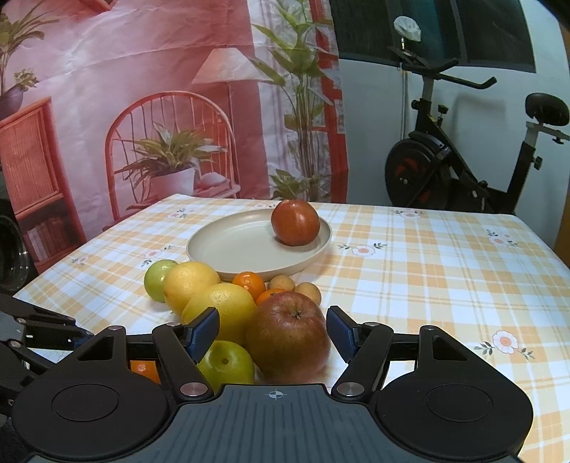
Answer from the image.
**Find the depth of the red apple at 288,339. Use a full sentence.**
The photo places the red apple at 288,339 at a depth of 15.9 cm.

**what is distance between the red apple at 288,339 and point 303,415
Tell me briefly.**
Straight-line distance, the red apple at 288,339 to point 303,415: 11.3 cm.

**What's the z-distance of point 438,168 from the camera? Use a full sentence.**
Point 438,168 appears at a camera distance of 103.4 cm.

